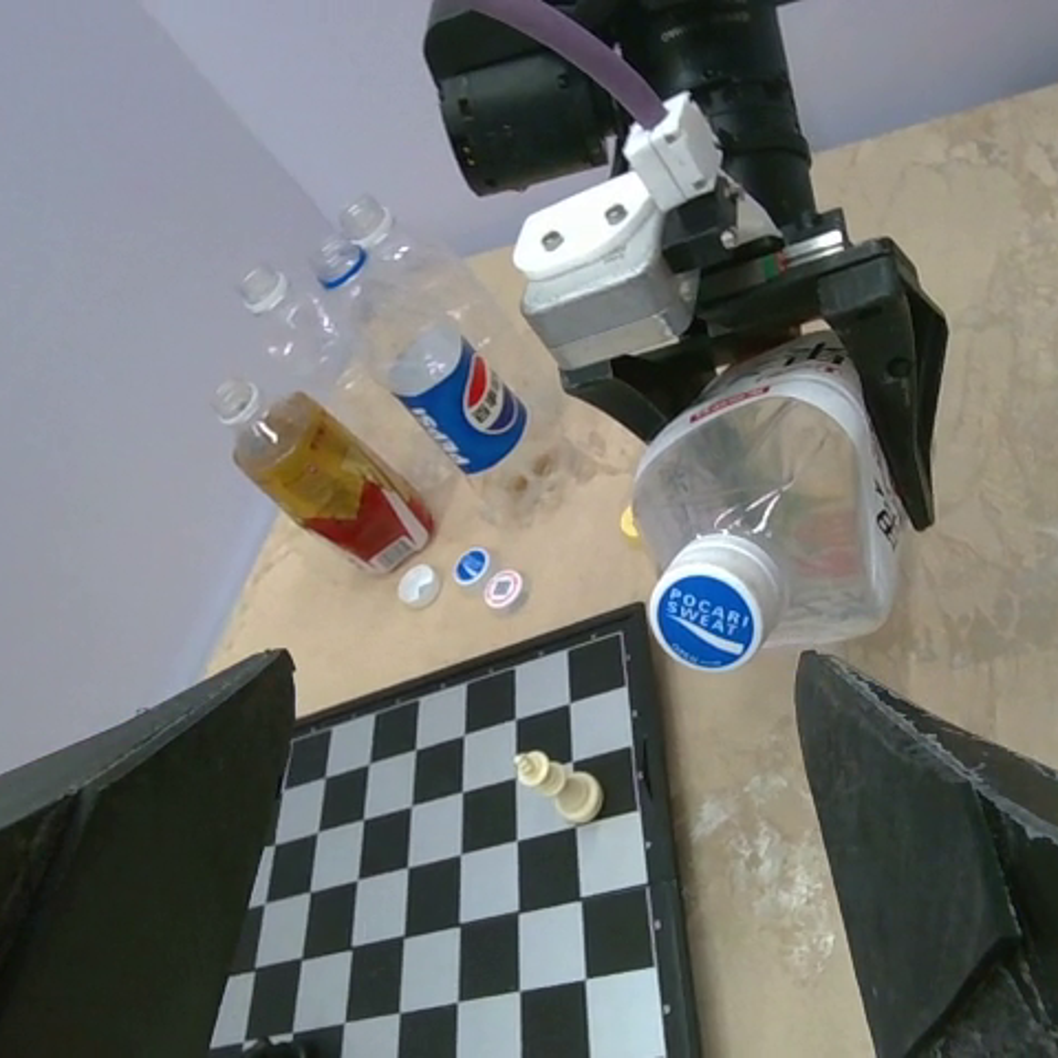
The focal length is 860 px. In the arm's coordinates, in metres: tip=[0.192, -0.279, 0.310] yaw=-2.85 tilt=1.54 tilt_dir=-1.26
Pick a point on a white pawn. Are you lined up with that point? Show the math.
White pawn: pixel (578, 794)
Spot straight below the gripper: (920, 999)
Offset right in the picture ≈ -0.135 m
Offset up in the picture ≈ 0.100 m
Picture right, in the arm's axes = (cos(yaw), sin(yaw)) = (cos(-2.85), sin(-2.85)) = (-0.958, -0.287)
Picture up, in the arm's axes = (-sin(yaw), cos(yaw)) = (0.287, -0.958)
Move = offset right · picture right + offset up · picture up = -0.135 · (-0.958, -0.287) + 0.100 · (0.287, -0.958) = (0.158, -0.057) m
New position = tip + move = (0.192, -0.279) + (0.158, -0.057) = (0.350, -0.336) m
Length of the move = √(0.158² + (-0.057)²) = 0.168 m
Lined up (within 0.02 m)? 0.168 ≥ 0.02, so no
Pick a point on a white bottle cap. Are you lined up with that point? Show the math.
White bottle cap: pixel (715, 605)
Spot straight below the gripper: (920, 999)
Offset right in the picture ≈ 0.015 m (as if seen from straight overhead; perspective puts the point's pixel left of the landing spot)
Offset up in the picture ≈ 0.043 m
Picture right, in the arm's axes = (cos(yaw), sin(yaw)) = (cos(-2.85), sin(-2.85)) = (-0.958, -0.287)
Picture up, in the arm's axes = (-sin(yaw), cos(yaw)) = (0.287, -0.958)
Move = offset right · picture right + offset up · picture up = 0.015 · (-0.958, -0.287) + 0.043 · (0.287, -0.958) = (-0.002, -0.045) m
New position = tip + move = (0.192, -0.279) + (-0.002, -0.045) = (0.190, -0.324) m
Length of the move = √((-0.002)² + (-0.045)²) = 0.045 m
Lined up (within 0.02 m)? 0.045 ≥ 0.02, so no
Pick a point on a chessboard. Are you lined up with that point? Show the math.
Chessboard: pixel (435, 915)
Spot straight below the gripper: (920, 999)
Offset right in the picture ≈ -0.231 m
Offset up in the picture ≈ 0.059 m
Picture right, in the arm's axes = (cos(yaw), sin(yaw)) = (cos(-2.85), sin(-2.85)) = (-0.958, -0.287)
Picture up, in the arm's axes = (-sin(yaw), cos(yaw)) = (0.287, -0.958)
Move = offset right · picture right + offset up · picture up = -0.231 · (-0.958, -0.287) + 0.059 · (0.287, -0.958) = (0.238, 0.010) m
New position = tip + move = (0.192, -0.279) + (0.238, 0.010) = (0.430, -0.269) m
Length of the move = √(0.238² + 0.010²) = 0.238 m
Lined up (within 0.02 m)? 0.238 ≥ 0.02, so no
